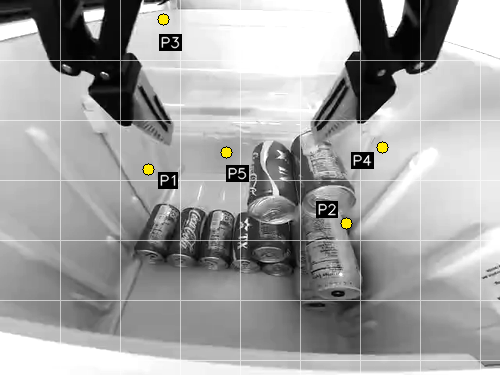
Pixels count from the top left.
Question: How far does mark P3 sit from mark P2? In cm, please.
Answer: In the real scene, mark P2 and mark P3 are separated by 57.9cm, point to point.

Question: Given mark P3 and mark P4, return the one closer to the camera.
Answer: In the depth comparison of mark P3 and mark P4, the closer one is mark P4.

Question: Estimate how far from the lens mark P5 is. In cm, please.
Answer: Mark P5 has a depth from the camera of 47.0cm.

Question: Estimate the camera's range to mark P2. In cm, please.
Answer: The camera sees mark P2 at a depth of 29.8cm.

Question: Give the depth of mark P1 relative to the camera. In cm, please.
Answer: Mark P1 lies at roughly 40.0cm from the camera.

